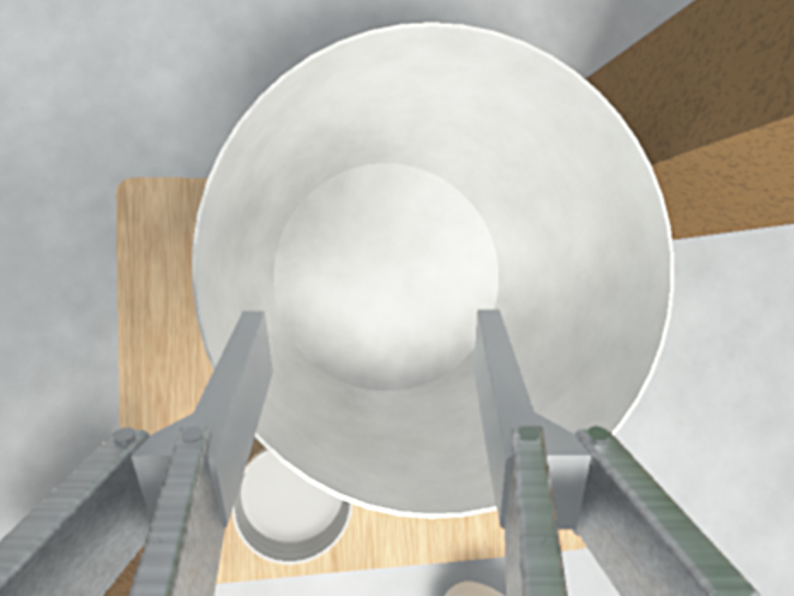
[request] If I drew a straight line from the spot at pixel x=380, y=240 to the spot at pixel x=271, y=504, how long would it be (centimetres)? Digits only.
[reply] 18
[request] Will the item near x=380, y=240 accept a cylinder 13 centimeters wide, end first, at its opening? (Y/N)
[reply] Y
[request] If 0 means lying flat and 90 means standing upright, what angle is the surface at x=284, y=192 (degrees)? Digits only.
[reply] 70
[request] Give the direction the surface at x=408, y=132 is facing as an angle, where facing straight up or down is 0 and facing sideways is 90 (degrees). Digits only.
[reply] 72
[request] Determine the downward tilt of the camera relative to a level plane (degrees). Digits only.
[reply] 80
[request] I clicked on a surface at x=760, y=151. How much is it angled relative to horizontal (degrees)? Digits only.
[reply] 90
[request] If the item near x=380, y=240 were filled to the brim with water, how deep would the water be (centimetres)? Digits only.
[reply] 15
